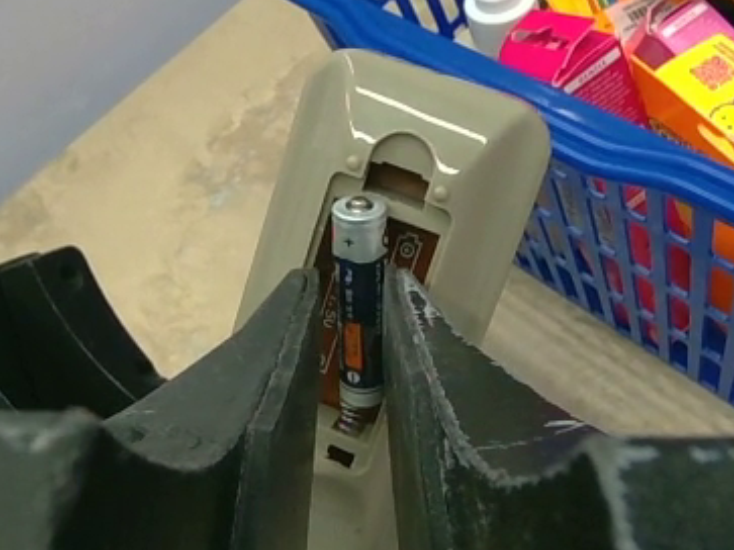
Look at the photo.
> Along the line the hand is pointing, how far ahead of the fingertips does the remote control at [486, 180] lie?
1.0cm
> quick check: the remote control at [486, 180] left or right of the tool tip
right
